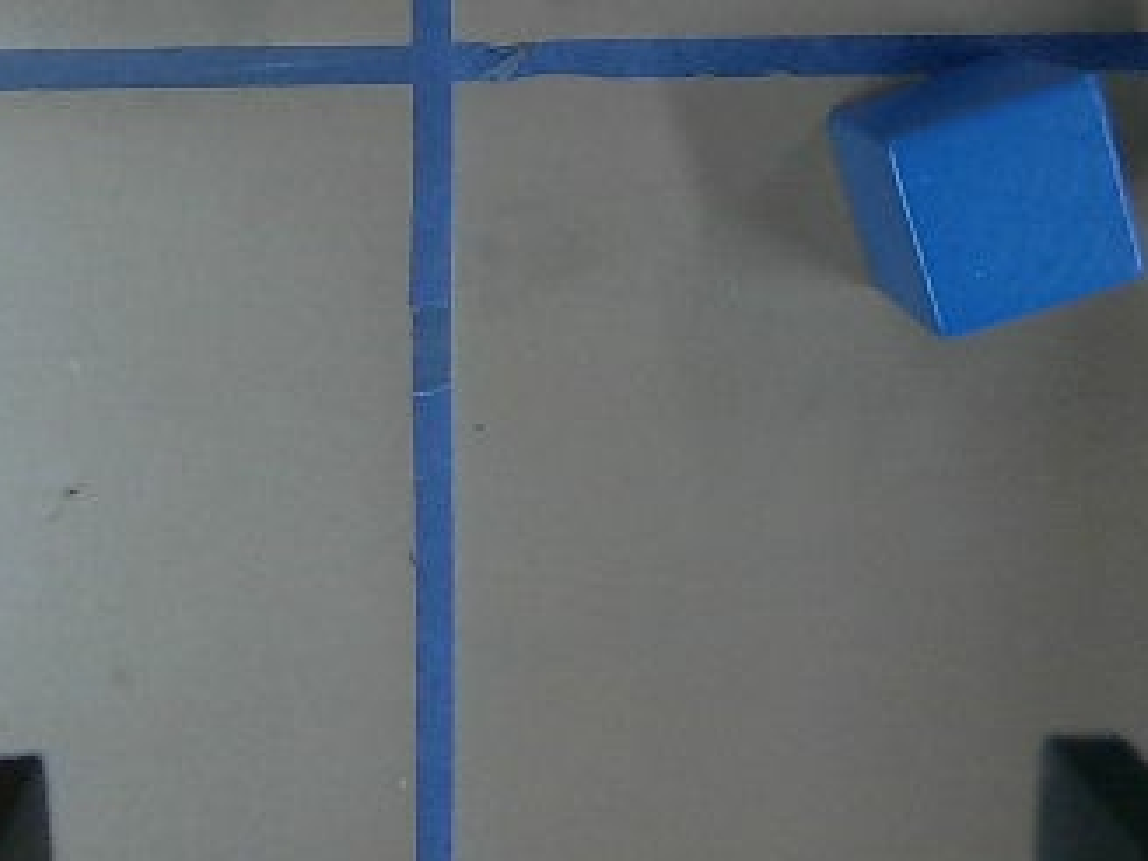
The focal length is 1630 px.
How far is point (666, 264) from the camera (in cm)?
41.1
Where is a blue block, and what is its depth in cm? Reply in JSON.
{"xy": [985, 187], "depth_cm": 35.7}
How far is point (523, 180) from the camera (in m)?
0.41
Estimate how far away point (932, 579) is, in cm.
42.7
